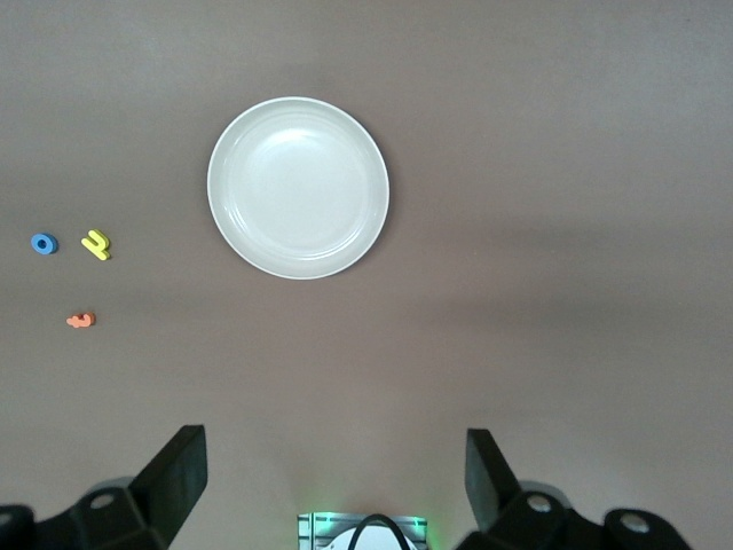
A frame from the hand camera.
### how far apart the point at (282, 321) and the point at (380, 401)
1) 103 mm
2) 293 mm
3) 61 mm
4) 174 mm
4)

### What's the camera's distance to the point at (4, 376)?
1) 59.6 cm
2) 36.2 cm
1)

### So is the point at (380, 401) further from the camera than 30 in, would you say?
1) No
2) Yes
1)

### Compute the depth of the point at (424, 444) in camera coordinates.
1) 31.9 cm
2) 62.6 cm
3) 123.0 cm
2)

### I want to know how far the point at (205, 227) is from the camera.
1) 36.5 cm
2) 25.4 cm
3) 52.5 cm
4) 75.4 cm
3)

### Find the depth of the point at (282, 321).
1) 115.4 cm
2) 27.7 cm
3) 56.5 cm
3)

